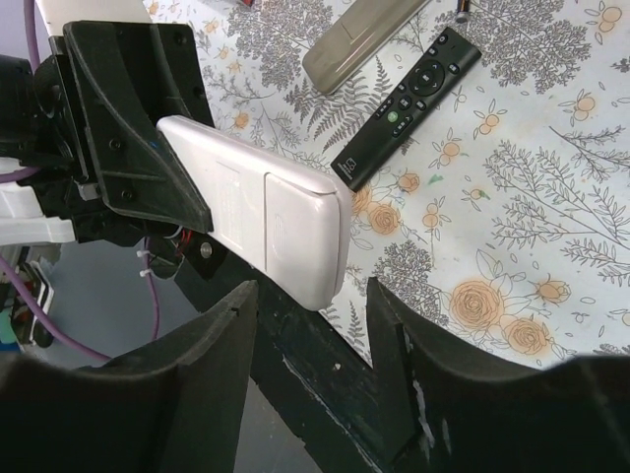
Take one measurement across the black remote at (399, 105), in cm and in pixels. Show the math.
Physical span ≈ 3.7 cm
Edges: (388, 96), (420, 123)
Span in pixels = √((420 - 388)² + (123 - 96)²) = 42 px
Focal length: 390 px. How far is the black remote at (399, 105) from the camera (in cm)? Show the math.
Distance = focal length · physical span / span in pixels = 390 · 3.7 / 42 = 34.4 cm
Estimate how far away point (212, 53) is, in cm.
48.1
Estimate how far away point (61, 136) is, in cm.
28.4
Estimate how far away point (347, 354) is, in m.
0.373
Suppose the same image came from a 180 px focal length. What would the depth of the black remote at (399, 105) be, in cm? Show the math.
Distance = focal length · physical span / span in pixels = 180 · 3.7 / 42 = 15.9 cm
